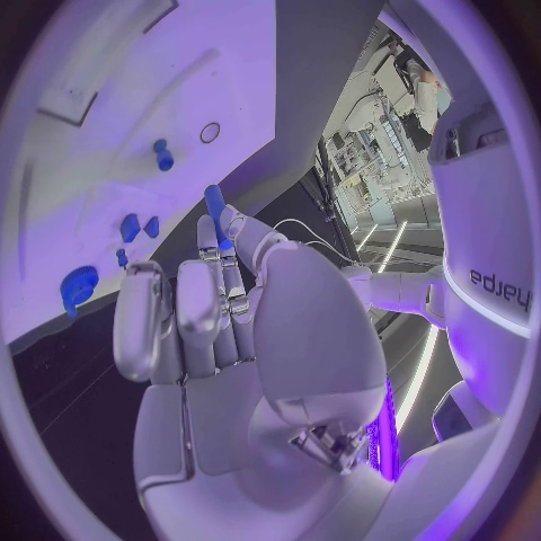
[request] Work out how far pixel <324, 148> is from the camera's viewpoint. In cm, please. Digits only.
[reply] 51.3
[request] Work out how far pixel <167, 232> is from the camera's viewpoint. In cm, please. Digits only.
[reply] 23.7
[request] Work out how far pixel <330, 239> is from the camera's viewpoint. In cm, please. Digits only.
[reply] 66.7
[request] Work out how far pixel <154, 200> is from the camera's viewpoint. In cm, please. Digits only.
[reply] 14.4
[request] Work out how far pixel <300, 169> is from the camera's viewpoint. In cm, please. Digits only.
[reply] 48.1
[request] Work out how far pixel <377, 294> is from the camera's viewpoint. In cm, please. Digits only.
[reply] 37.3
